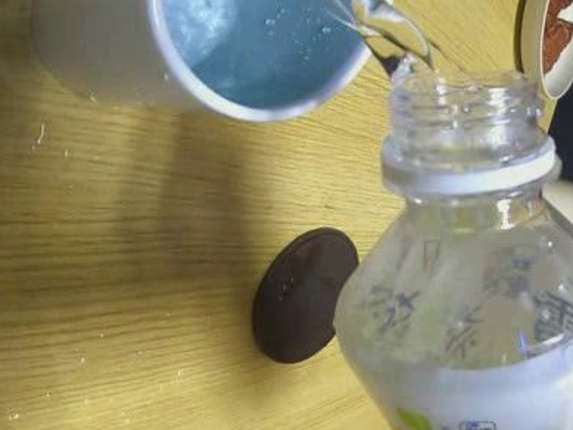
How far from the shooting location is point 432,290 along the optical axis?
81mm

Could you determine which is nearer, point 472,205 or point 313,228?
point 472,205

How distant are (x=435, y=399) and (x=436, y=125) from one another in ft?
0.178

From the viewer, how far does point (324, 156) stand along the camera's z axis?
0.312 meters

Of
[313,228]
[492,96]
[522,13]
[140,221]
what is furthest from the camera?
[522,13]

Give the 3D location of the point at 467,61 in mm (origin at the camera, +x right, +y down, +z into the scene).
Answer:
(156, -167, 407)

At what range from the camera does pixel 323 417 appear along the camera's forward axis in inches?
16.09

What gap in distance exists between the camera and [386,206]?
394mm

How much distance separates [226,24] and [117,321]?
15.6 centimetres

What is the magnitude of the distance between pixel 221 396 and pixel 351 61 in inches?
9.79

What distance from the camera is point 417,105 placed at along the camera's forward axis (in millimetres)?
78

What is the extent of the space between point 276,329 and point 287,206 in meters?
0.093

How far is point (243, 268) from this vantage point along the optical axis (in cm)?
28.5

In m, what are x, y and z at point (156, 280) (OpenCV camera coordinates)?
(-0.068, 0.035, 0.238)

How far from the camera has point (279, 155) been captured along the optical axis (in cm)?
28.1

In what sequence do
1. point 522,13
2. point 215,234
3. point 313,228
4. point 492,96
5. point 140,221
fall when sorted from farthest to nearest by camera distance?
point 522,13 > point 313,228 > point 215,234 > point 140,221 > point 492,96

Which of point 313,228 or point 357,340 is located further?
point 313,228

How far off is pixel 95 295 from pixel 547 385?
0.196 m

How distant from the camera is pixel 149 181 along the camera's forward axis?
0.720ft

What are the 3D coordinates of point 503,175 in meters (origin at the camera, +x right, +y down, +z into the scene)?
(0.034, -0.008, 0.072)

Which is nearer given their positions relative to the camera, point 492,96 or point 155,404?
point 492,96

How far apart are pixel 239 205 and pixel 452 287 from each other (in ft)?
0.652

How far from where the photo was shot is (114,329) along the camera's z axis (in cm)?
22.2
